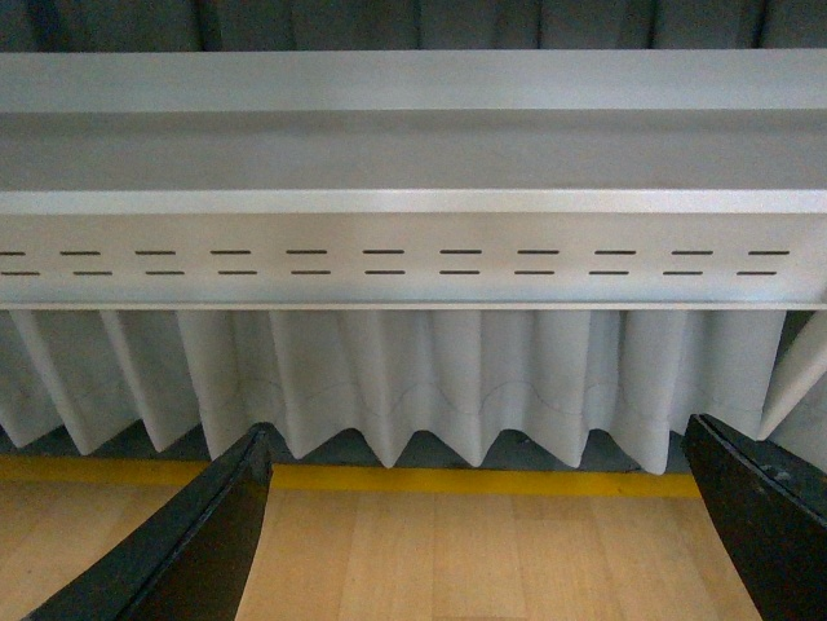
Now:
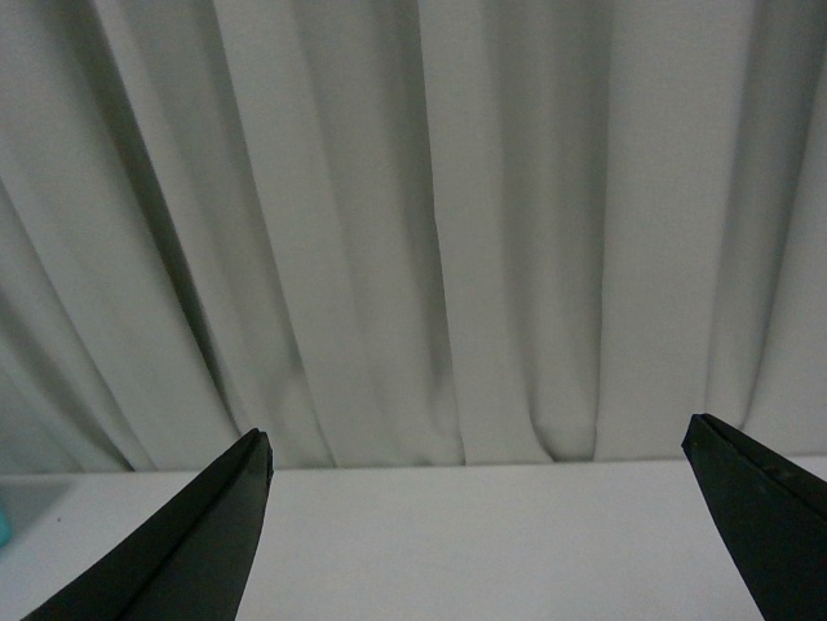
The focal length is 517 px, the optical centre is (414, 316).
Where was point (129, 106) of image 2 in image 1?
out of view
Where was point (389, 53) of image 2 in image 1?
out of view
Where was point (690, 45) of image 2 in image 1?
out of view
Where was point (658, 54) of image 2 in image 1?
out of view
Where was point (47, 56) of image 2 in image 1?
out of view
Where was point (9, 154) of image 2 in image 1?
out of view
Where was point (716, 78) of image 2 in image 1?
out of view
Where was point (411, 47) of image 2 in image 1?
out of view
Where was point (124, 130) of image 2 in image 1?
out of view
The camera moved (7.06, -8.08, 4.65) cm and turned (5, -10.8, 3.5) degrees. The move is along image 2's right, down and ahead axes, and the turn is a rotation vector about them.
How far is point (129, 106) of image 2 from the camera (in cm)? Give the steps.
In image 1: out of view, so can't triangulate
Depth ≈ 37.2 cm
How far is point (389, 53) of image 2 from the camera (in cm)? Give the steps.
In image 1: out of view, so can't triangulate
Depth ≈ 32.7 cm
